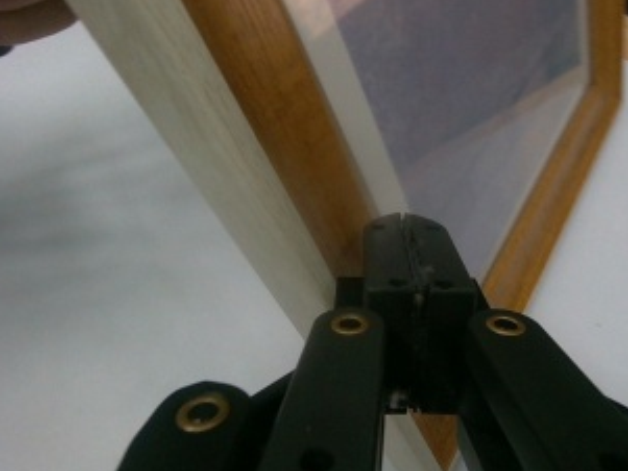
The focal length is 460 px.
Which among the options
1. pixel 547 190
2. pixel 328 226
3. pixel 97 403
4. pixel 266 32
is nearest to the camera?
pixel 266 32

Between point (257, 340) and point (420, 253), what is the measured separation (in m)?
0.122

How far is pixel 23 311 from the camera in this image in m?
0.218

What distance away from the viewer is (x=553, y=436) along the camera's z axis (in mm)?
48

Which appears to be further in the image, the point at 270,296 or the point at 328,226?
the point at 270,296

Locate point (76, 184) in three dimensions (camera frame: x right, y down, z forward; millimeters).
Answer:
(-133, -29, 267)

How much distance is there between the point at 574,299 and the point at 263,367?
14.0 cm

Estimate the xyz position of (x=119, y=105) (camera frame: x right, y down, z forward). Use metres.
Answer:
(-0.127, -0.086, 0.310)

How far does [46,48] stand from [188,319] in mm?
277

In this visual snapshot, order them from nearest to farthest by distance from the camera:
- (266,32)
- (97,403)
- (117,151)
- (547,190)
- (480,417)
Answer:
(480,417)
(266,32)
(97,403)
(547,190)
(117,151)

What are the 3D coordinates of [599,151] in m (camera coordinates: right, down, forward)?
(0.166, -0.049, 0.247)

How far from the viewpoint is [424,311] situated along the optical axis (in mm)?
78

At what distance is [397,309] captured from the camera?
79mm

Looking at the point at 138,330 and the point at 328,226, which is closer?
the point at 328,226

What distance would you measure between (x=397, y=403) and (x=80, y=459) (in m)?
0.147

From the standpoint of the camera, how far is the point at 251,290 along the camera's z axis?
0.213 m

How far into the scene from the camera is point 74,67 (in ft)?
1.121

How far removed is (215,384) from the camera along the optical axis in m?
0.064

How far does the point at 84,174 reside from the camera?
272 mm

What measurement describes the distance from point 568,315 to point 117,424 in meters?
0.191

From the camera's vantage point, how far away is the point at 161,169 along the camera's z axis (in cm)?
26.9

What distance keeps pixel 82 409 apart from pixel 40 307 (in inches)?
2.30
